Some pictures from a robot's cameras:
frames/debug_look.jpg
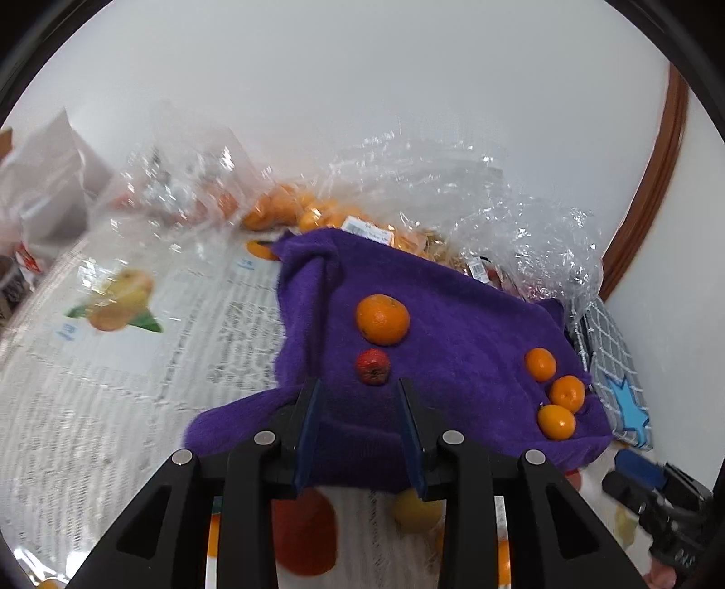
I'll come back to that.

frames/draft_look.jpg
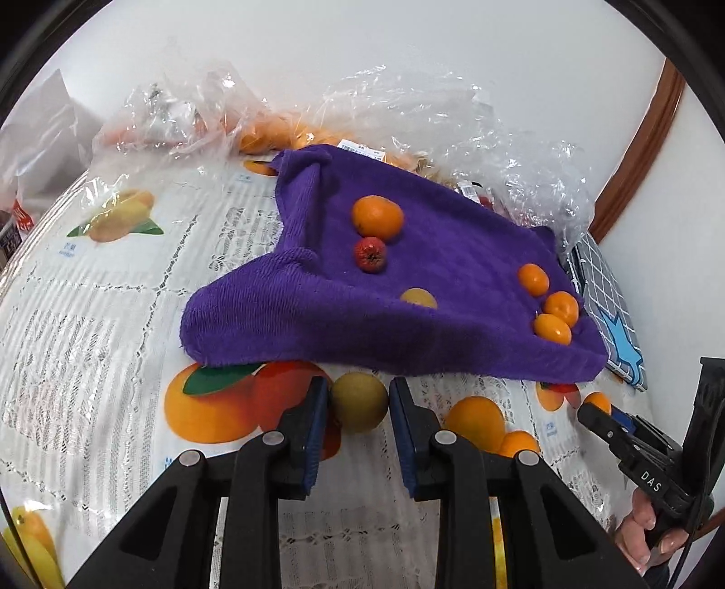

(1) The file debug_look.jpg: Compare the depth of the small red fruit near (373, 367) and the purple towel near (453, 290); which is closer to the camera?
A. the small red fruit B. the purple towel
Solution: A
